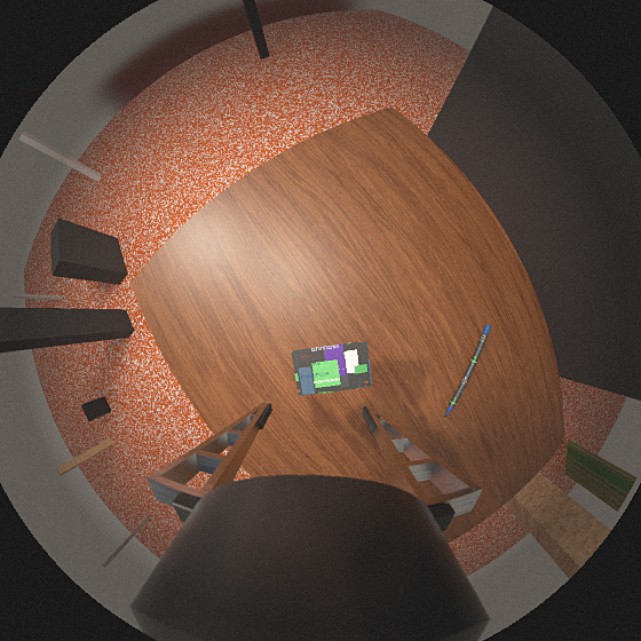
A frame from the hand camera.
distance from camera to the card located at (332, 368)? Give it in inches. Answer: 9.7 in
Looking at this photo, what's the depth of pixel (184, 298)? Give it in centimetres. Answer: 25.5 cm
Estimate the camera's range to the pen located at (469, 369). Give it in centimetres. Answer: 23.3 cm
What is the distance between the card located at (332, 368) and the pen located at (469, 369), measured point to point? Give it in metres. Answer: 0.175 m
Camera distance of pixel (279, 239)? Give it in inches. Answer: 9.7 in
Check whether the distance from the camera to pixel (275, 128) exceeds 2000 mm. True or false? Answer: False
